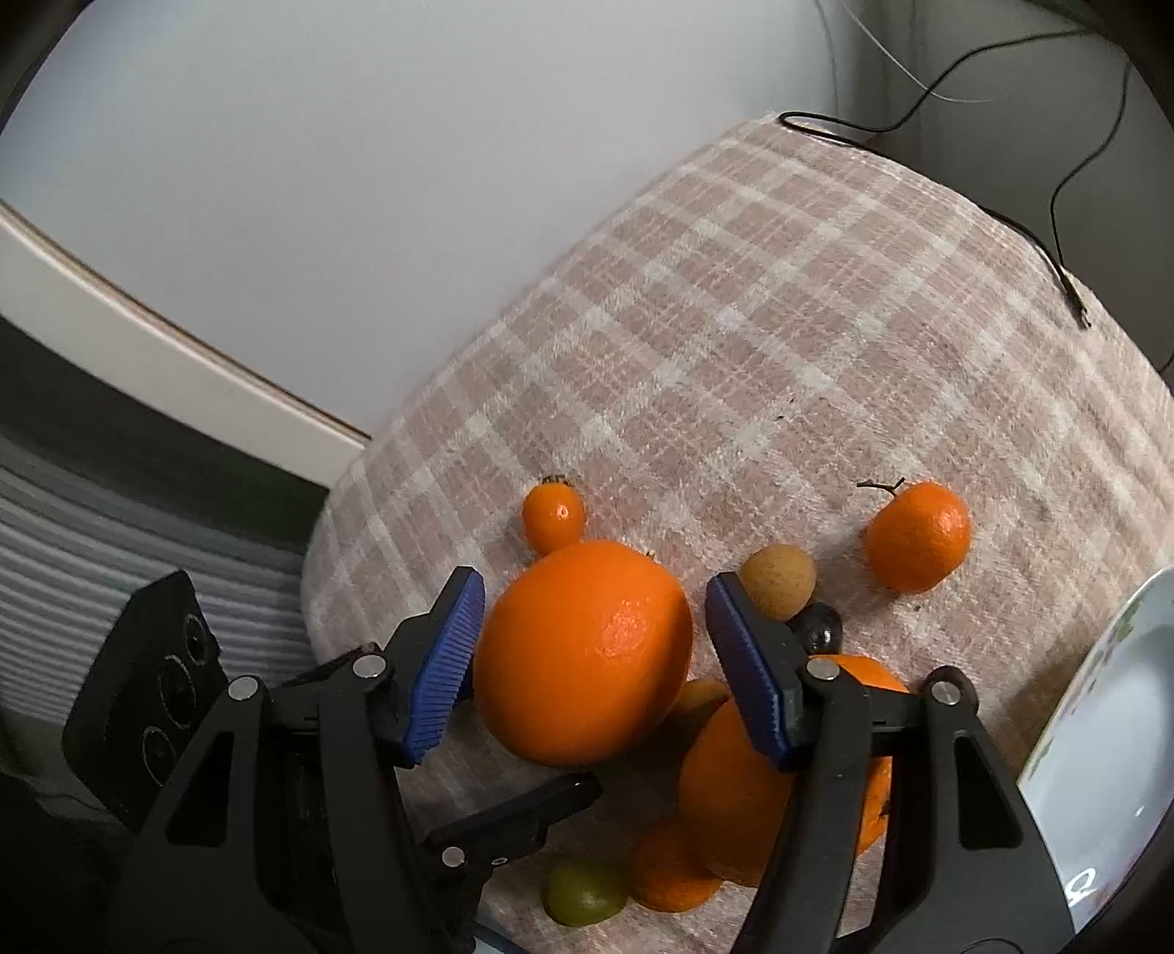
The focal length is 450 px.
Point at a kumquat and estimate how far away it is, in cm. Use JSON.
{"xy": [555, 514], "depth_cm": 17.0}
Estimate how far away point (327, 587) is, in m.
0.231
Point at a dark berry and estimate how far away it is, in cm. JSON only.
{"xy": [819, 627], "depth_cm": 12.8}
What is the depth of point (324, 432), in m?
0.239
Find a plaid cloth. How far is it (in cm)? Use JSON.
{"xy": [771, 330], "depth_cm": 18.0}
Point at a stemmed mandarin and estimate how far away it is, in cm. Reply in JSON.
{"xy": [916, 535], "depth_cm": 11.3}
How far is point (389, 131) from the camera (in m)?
0.149
